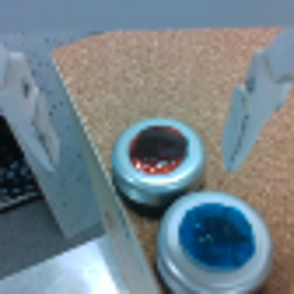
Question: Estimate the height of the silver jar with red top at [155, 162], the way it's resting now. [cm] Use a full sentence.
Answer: The silver jar with red top at [155, 162] rises 4.2 cm from the table.

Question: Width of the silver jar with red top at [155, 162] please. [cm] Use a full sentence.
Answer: The silver jar with red top at [155, 162] is approximately 6.4 cm in width.

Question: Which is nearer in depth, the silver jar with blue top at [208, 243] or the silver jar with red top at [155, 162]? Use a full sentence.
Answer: Checking the silver jar with blue top at [208, 243] against the silver jar with red top at [155, 162], the one with less depth is the silver jar with blue top.

